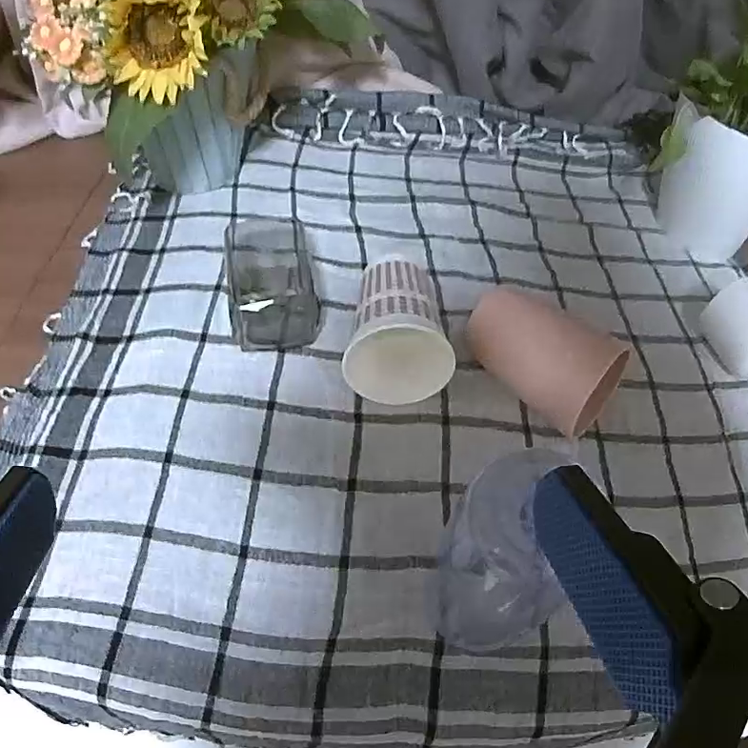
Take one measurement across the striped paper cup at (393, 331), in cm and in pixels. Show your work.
Actual size ≈ 6.4 cm
Opposite edges: (355, 322), (451, 347)
Size in pixels = √((451 - 355)² + (347 - 322)²) = 99 px
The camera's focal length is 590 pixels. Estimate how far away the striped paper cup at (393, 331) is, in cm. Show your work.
Distance from the camera = focal length · actual size / size in pixels = 590 · 6.4 / 99 = 38.1 cm
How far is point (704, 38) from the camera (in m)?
0.508
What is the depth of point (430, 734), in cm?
24.1
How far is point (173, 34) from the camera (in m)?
0.406
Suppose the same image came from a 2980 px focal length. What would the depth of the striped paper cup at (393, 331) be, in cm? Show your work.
Distance from the camera = focal length · actual size / size in pixels = 2980 · 6.4 / 99 = 192.6 cm
